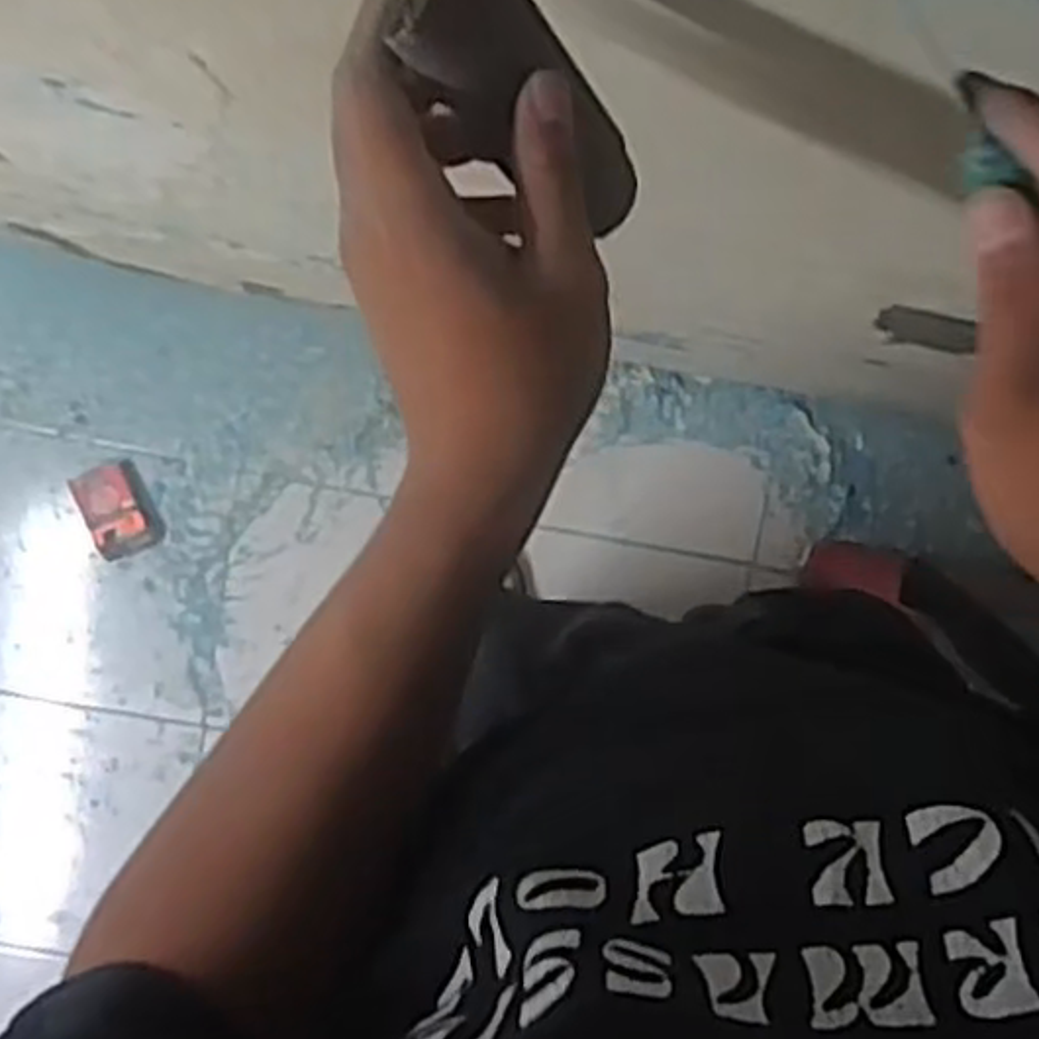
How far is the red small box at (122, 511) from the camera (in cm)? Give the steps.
Edge pixels: (96, 465), (136, 555)
Physical span ≈ 11.4 cm
Apparent span = √((136 - 96)² + (555 - 465)²) = 98 px
Focal length ≈ 1280 px
Depth = focal length × physical span / apparent span = 1280 × 11.4 / 98 = 148.9 cm
